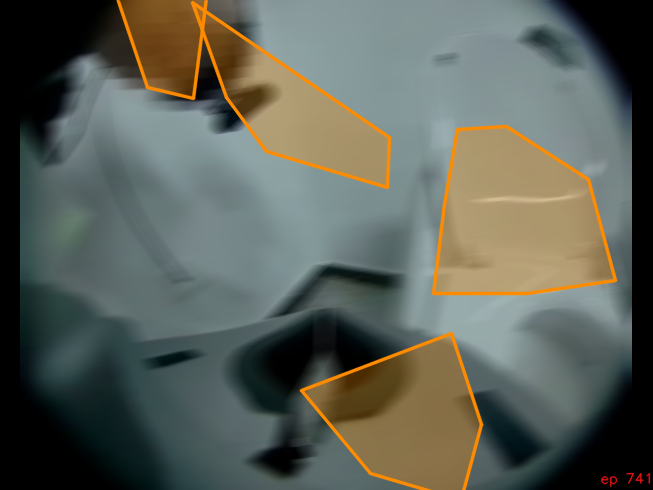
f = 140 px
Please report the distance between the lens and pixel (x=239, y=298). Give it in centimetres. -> About 45.3 cm
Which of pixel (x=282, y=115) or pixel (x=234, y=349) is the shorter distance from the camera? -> Pixel (x=234, y=349)
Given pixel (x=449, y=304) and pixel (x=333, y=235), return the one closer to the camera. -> Pixel (x=449, y=304)
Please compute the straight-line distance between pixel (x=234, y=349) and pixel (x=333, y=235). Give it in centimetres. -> About 69.4 cm
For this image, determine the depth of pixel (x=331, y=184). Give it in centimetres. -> About 60.9 cm
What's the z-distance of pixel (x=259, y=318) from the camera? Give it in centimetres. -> About 52.3 cm
